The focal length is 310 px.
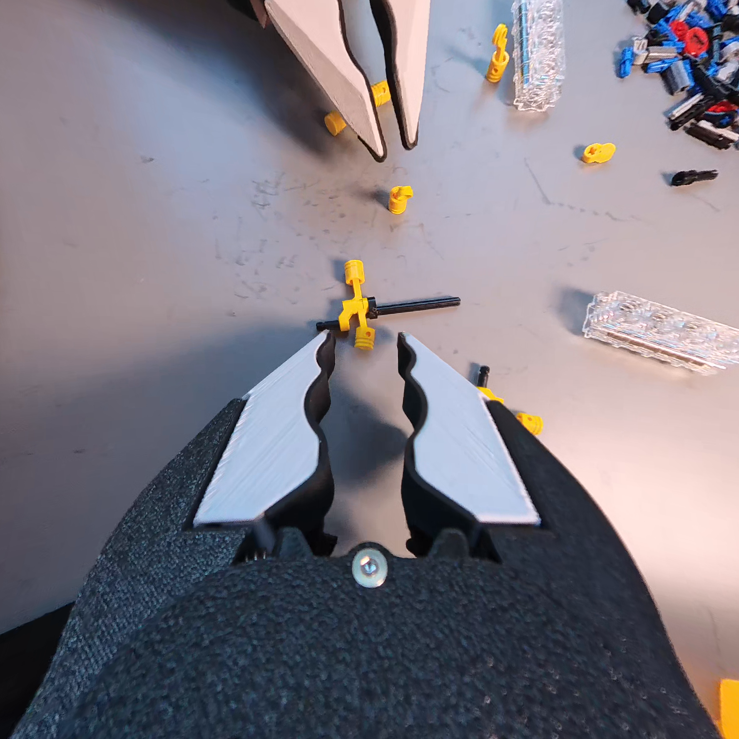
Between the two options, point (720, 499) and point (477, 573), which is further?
point (720, 499)

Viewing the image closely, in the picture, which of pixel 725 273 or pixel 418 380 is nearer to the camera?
pixel 418 380

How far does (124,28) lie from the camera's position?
0.582 ft

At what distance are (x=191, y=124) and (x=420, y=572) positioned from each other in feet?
0.77

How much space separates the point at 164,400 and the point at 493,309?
173 millimetres

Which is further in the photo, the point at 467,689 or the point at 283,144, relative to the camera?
the point at 283,144

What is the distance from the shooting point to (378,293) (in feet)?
0.54

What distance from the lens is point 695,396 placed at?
162 mm

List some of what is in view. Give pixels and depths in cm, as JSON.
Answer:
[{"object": "grey counter", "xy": [160, 280], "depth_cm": 16.0}]

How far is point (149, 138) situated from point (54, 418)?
6.07 inches

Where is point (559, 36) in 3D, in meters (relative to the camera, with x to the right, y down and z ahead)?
(0.101, -0.177, 0.165)

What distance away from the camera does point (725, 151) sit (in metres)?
0.18

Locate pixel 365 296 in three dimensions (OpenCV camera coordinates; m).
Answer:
(-0.002, -0.038, 0.162)

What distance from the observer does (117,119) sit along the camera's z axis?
0.17 meters

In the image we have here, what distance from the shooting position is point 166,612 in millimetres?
47

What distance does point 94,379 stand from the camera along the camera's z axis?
152mm

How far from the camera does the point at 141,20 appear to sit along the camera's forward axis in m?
0.18

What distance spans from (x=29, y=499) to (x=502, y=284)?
0.828 feet
